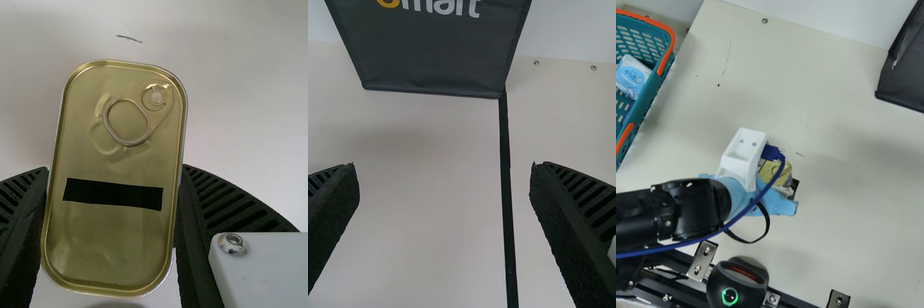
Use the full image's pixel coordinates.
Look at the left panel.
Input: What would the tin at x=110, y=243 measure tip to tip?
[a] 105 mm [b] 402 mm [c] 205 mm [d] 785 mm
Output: [a] 105 mm
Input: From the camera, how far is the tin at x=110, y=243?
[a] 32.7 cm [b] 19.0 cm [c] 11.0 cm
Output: [c] 11.0 cm
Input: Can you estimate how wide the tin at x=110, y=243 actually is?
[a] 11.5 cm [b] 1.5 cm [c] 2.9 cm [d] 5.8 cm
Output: [d] 5.8 cm
